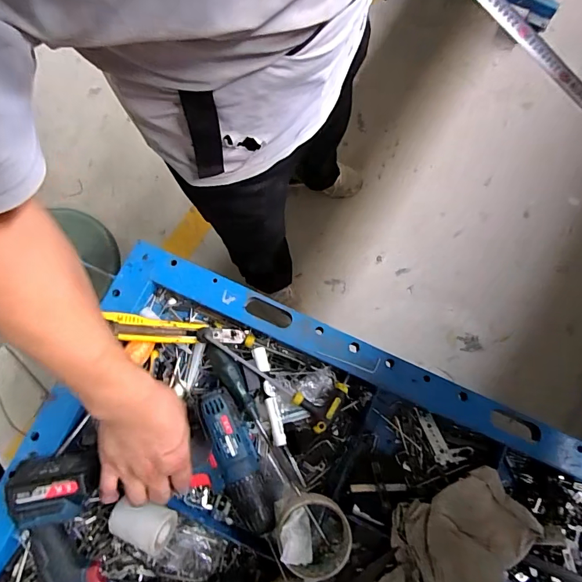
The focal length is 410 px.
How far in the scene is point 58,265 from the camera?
34.1 centimetres

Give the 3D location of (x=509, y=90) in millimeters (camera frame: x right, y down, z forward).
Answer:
(837, -763, 1600)

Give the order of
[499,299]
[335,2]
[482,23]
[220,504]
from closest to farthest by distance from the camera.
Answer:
[335,2] → [220,504] → [499,299] → [482,23]

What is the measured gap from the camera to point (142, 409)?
0.394 metres

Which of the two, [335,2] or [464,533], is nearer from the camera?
[335,2]

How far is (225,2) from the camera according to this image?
25.6 cm

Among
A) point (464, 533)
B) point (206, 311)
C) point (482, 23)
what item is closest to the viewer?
point (464, 533)

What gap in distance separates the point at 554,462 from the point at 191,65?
2.030 feet

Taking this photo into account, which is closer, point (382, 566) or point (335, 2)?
point (335, 2)

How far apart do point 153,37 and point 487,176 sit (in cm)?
145.9

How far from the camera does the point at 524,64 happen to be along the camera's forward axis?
162.6 centimetres

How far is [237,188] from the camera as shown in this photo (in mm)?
572

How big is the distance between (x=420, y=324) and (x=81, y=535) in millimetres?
1088

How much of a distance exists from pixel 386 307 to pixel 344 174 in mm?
475

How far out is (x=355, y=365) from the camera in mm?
547

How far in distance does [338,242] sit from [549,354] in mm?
762

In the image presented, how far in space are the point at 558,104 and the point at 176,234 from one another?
150.9 centimetres

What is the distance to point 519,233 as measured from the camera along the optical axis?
54.92 inches

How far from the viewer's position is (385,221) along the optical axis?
1411 millimetres

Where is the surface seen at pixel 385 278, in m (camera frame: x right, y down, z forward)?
(0.316, -0.040, 1.374)

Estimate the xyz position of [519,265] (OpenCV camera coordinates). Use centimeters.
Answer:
(75.6, -8.2, 136.3)

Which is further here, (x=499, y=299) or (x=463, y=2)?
(x=463, y=2)

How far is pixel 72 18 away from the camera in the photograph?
0.224 metres
